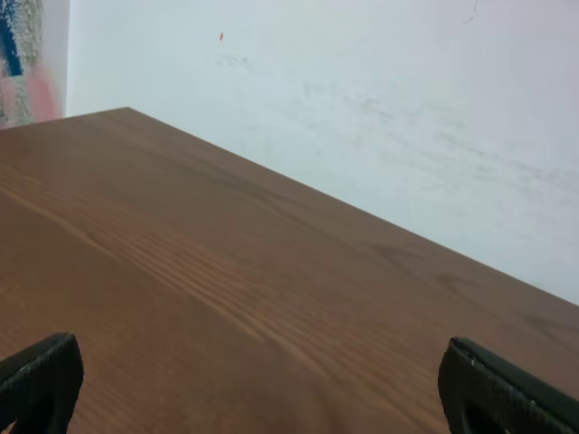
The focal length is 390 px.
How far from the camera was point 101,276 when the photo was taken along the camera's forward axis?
0.335 m

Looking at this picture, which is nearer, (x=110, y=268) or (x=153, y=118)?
(x=110, y=268)

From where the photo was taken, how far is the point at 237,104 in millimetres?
672

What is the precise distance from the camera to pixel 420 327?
1.382ft

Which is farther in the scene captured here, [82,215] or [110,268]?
[82,215]

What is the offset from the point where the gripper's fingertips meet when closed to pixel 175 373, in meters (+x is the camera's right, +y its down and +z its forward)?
(-0.074, 0.080, 0.184)

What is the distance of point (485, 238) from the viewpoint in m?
0.609

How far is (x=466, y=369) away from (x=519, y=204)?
57.2cm

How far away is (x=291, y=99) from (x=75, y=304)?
0.462m

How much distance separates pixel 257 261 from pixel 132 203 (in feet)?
0.543

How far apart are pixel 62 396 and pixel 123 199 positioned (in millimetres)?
399

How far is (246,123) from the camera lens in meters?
0.676

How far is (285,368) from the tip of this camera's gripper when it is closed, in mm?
237

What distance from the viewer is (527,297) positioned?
1.825 ft

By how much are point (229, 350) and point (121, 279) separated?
118mm

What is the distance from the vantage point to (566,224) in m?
0.570

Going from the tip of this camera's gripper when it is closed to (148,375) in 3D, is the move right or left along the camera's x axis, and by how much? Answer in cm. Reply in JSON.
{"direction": "left", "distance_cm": 9.1}

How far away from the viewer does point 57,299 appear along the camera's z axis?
0.297 m

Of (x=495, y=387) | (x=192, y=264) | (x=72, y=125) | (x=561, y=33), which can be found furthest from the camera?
(x=72, y=125)

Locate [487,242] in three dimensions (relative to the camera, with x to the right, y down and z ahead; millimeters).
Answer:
(296, 39, 611)

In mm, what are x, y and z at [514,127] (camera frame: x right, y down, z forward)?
(302, -121, 551)

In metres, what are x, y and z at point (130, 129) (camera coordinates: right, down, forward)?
(-0.265, -0.146, 0.634)

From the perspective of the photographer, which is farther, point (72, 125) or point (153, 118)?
point (153, 118)

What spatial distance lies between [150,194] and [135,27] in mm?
392

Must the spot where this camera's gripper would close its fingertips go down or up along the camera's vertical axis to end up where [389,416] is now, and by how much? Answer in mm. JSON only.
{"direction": "down", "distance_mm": 121}

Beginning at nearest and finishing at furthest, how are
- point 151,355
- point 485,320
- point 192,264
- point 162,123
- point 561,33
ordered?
point 151,355, point 192,264, point 485,320, point 561,33, point 162,123

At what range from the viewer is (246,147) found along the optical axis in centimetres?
69.2
